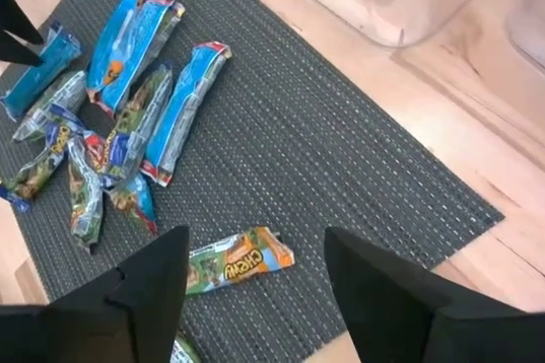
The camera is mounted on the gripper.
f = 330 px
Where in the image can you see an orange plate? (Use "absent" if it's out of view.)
absent
Locate a tan-green bar with one point. (Use "absent" if it's out of view.)
(235, 260)
